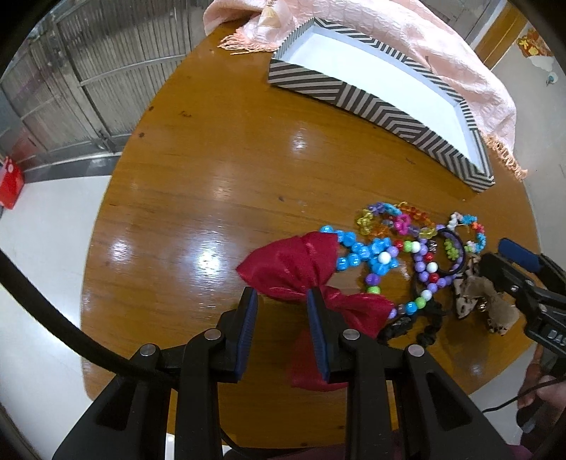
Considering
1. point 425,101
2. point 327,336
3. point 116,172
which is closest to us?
point 327,336

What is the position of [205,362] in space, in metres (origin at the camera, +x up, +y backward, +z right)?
(-0.042, -0.061, -0.026)

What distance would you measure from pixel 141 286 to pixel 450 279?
26.4 centimetres

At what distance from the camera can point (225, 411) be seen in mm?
115

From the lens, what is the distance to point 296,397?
12.6cm

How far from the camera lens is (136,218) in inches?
5.64

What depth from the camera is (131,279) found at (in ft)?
0.43

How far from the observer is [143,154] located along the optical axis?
15.9cm

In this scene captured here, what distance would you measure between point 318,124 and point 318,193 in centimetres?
8.1

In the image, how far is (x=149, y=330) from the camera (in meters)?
0.12

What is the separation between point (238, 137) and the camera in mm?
176

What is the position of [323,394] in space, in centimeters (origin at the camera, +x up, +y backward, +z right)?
(-11.5, -12.9, 2.9)

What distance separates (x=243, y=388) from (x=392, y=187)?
0.698 feet

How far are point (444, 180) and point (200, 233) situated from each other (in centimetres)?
27.5

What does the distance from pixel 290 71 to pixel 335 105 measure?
0.06m

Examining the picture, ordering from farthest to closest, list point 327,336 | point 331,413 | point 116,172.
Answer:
point 116,172, point 331,413, point 327,336

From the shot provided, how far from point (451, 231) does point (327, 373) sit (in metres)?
0.19

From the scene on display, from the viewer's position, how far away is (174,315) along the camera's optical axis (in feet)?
0.43

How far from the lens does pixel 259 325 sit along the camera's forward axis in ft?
0.45

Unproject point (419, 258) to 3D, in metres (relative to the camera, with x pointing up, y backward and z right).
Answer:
(-0.018, -0.163, 0.118)

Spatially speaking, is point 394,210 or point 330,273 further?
point 394,210

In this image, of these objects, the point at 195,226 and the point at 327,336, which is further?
the point at 195,226
